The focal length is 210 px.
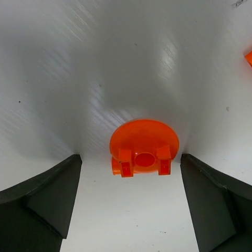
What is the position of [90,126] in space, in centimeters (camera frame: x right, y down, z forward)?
(-2.2, 0.0, 13.1)

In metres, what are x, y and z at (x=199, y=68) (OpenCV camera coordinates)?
(0.038, -0.030, 0.106)

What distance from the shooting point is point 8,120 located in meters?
0.130

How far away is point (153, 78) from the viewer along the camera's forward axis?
11.0cm

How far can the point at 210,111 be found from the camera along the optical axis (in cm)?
12.2

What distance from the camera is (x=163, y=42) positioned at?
0.099 metres

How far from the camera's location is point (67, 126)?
0.132 metres

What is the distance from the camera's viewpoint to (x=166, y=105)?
0.395 ft

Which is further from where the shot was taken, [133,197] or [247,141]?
[133,197]

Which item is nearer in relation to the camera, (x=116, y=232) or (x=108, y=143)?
(x=108, y=143)

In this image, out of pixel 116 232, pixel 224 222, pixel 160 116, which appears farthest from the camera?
pixel 116 232

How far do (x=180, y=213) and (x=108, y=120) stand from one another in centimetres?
12.4

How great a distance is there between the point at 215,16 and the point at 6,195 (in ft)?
0.377

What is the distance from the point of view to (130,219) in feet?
0.657

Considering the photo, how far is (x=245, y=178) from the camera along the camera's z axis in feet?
0.522

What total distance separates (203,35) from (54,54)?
0.240 feet

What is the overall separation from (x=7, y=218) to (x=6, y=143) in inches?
3.61

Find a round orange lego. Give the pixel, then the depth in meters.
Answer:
[143, 147], 0.130 meters
